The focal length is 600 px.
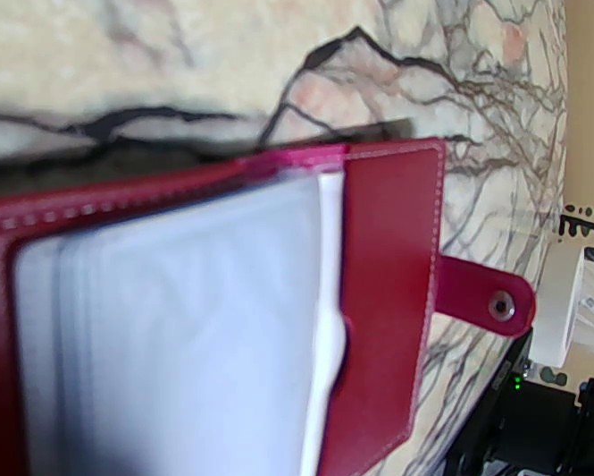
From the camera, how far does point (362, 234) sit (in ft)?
0.492

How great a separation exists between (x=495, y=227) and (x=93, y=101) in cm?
26.6

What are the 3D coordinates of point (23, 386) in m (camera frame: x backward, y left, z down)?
(-0.071, 0.035, 0.020)

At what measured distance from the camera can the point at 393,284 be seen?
0.171m

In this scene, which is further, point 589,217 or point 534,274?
point 589,217

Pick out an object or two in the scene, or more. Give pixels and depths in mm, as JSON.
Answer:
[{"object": "red card holder", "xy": [390, 264], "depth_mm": 167}]

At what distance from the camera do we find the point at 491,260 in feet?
1.030

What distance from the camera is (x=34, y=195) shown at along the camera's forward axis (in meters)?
0.070

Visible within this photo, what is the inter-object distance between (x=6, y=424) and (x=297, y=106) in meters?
0.086

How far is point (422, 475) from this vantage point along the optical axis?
0.954 feet

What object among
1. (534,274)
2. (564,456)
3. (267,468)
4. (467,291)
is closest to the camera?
(267,468)

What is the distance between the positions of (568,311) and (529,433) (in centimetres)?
16.0

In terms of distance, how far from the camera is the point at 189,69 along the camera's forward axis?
0.320 feet

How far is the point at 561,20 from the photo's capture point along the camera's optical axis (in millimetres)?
504

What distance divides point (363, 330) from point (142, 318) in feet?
0.292

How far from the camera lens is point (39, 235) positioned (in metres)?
0.070

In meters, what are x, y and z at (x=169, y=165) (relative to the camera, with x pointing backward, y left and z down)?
(-0.097, 0.021, -0.012)
